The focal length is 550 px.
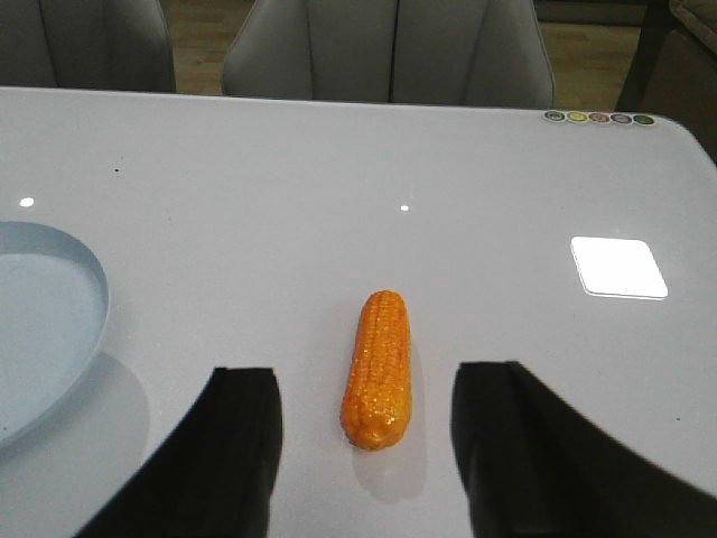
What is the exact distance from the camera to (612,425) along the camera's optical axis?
1.277 ft

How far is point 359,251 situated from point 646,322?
0.826 feet

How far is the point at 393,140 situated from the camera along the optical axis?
2.195ft

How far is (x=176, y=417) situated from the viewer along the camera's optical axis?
0.39 meters

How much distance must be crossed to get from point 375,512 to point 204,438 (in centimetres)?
28.6

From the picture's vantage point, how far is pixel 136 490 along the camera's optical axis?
0.08m

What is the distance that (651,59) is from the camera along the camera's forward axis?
1.56 meters

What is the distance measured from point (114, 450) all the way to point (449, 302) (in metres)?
0.28

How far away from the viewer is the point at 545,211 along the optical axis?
0.57 meters

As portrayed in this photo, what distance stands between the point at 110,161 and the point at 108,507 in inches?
24.03

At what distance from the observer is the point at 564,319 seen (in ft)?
1.51

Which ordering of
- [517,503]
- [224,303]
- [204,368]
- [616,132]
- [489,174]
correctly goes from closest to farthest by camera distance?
[517,503]
[204,368]
[224,303]
[489,174]
[616,132]

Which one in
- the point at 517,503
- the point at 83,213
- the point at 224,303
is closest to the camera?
the point at 517,503

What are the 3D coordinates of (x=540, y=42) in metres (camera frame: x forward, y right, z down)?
(0.778, 0.259, -0.299)

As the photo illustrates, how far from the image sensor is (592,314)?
18.34 inches

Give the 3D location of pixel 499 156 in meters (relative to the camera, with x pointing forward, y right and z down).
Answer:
(0.646, 0.168, -0.116)

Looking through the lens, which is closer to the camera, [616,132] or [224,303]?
[224,303]

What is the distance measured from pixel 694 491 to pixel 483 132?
25.56 inches

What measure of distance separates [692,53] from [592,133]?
862 millimetres

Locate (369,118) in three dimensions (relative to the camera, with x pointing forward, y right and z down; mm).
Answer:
(707, 18, -176)

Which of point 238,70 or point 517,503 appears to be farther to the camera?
point 238,70

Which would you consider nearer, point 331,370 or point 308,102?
point 331,370

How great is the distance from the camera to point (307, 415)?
1.275 ft
